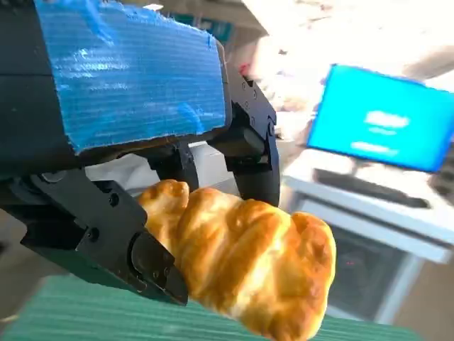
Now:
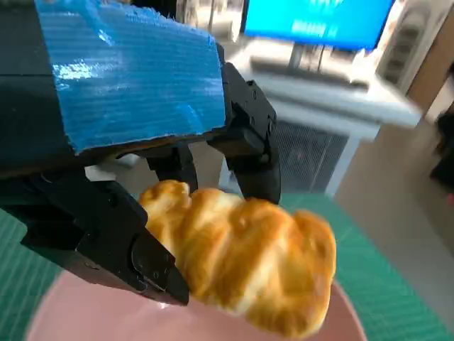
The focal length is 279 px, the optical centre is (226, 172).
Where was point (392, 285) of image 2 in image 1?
out of view
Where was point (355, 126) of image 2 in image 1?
[412, 245]
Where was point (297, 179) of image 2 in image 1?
[346, 291]
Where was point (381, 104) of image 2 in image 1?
[440, 227]
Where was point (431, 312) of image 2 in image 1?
out of view
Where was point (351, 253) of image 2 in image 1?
out of view
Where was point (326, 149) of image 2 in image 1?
[380, 264]
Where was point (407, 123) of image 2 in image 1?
out of view
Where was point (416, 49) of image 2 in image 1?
out of view
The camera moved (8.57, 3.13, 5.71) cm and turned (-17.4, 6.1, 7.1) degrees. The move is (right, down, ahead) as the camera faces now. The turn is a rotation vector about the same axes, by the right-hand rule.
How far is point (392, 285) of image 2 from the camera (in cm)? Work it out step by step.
In image 1: out of view, so can't triangulate
Estimated depth ≈ 34.2 cm
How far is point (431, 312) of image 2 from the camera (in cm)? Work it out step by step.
In image 1: out of view, so can't triangulate
Estimated depth ≈ 31.6 cm
